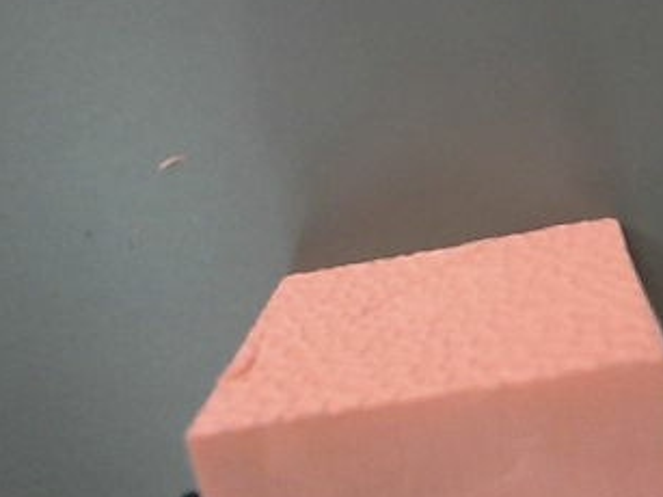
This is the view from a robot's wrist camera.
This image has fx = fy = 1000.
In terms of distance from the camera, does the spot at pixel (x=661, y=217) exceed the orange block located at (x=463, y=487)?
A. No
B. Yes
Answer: B
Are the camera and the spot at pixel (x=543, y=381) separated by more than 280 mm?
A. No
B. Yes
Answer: A
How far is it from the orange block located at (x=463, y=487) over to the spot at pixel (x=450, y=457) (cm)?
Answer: 0.4 cm.
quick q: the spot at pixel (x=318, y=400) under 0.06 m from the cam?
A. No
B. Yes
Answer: A
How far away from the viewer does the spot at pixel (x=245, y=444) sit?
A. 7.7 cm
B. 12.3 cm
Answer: B
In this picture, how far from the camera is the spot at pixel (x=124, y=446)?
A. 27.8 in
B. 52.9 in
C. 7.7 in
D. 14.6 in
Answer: C
